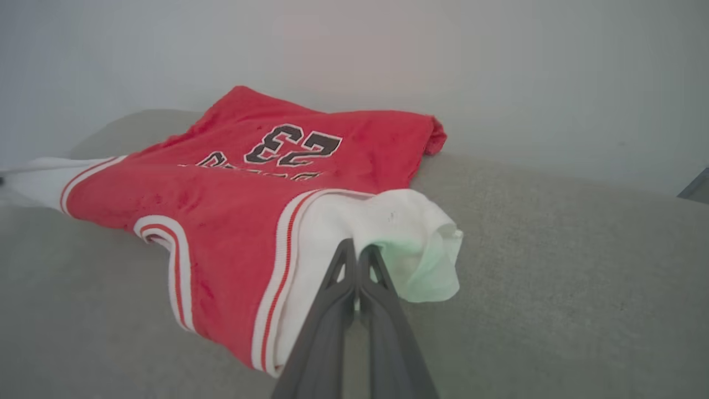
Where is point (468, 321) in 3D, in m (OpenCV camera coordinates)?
(0.077, 0.083, 0.185)

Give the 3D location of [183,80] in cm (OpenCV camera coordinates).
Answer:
(-36.5, -25.3, 58.0)

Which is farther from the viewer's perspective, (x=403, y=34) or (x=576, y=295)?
(x=403, y=34)

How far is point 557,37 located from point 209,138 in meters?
0.45

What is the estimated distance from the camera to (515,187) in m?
0.27

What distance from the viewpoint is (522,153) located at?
0.43 meters

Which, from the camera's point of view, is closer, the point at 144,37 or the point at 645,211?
the point at 645,211

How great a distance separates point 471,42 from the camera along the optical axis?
34.3 centimetres

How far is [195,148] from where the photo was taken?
1.184ft

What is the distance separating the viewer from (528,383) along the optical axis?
160 mm

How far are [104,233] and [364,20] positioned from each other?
0.40 meters

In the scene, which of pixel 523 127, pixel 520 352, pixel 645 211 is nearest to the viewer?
pixel 520 352

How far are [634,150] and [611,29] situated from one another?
6.97 inches

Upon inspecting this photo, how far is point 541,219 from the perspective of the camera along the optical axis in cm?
23.5

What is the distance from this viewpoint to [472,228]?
0.765ft

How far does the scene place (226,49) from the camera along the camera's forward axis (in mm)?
481

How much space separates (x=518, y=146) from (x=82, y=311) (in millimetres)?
555

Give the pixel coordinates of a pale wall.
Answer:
(498,66)
